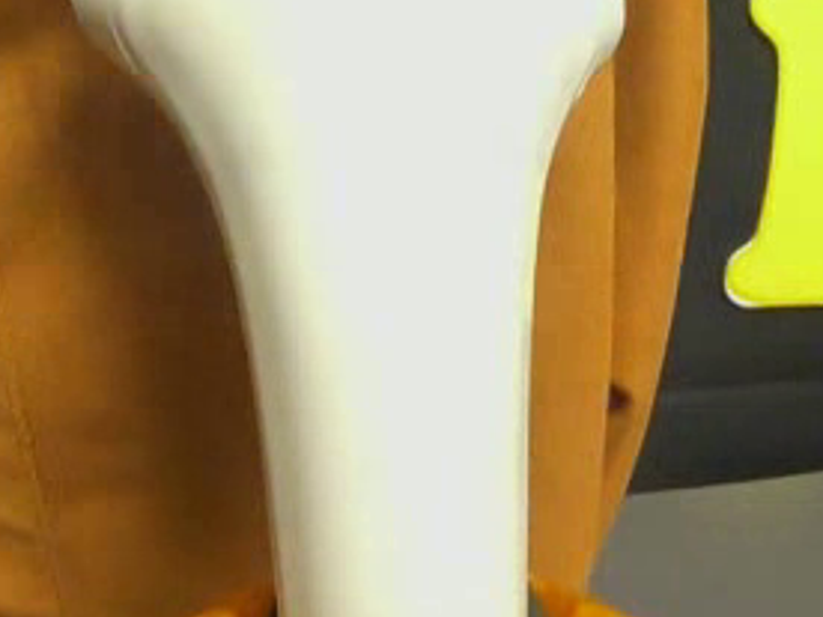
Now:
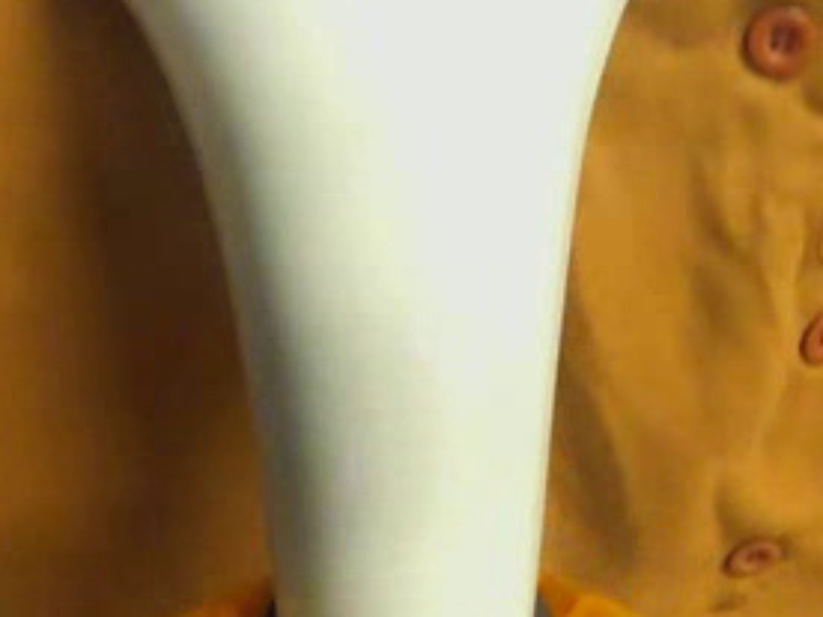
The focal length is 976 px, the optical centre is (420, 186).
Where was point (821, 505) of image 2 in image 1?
out of view
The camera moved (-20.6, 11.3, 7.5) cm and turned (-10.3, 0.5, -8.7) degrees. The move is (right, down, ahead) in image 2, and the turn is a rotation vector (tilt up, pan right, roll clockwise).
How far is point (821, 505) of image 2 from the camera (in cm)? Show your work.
In image 1: out of view, so can't triangulate
Depth by eye: about 23.4 cm
